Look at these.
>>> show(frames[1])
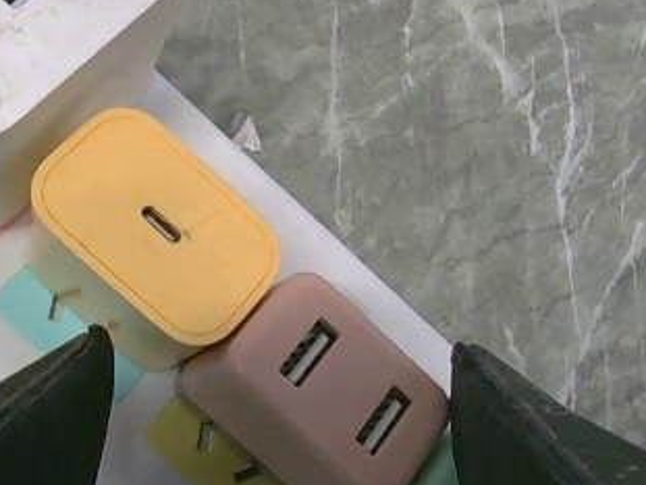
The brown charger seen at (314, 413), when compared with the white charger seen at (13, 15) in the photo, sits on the right.
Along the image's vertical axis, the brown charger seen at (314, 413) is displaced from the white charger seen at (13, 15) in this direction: down.
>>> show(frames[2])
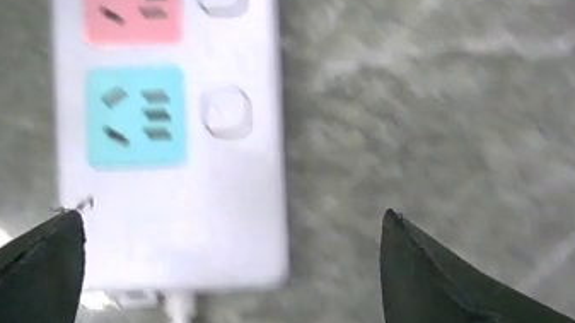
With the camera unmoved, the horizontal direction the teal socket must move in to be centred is right.
